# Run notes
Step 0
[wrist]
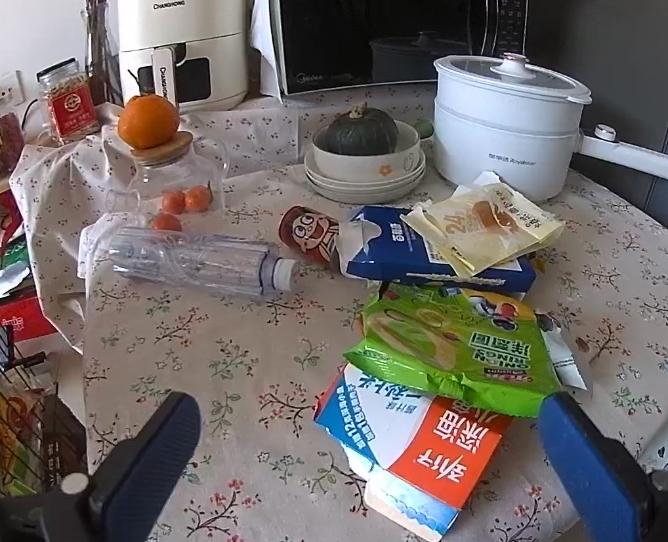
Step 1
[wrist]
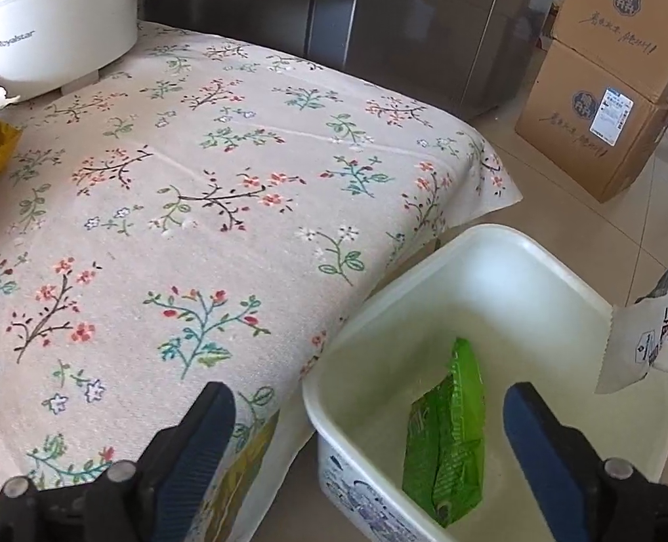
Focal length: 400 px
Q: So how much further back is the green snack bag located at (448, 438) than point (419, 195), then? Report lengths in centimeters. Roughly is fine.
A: ~13cm
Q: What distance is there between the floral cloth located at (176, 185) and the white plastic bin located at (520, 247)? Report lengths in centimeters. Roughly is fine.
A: ~25cm
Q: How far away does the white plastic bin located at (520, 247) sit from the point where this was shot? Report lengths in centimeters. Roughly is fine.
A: ~30cm
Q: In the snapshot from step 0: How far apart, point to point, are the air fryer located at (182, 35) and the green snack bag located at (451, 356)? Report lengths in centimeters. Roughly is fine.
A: ~62cm
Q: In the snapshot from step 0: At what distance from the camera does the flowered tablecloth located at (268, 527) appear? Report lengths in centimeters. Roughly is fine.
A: ~23cm
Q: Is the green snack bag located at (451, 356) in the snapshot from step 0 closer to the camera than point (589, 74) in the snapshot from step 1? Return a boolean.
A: true
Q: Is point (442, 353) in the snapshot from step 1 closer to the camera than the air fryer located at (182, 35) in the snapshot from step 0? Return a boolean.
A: true
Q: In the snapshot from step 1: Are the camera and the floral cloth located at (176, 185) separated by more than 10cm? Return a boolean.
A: true
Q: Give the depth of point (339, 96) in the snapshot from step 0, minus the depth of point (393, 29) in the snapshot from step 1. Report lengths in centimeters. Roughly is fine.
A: 17cm
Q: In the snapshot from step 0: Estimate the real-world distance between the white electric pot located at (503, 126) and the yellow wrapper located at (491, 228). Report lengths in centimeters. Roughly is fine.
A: ~18cm
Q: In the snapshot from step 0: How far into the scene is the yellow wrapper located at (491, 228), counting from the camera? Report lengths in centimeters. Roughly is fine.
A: ~37cm
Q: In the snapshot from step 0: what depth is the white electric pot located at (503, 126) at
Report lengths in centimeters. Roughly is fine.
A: ~46cm
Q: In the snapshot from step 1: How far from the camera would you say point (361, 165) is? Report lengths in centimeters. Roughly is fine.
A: ~24cm
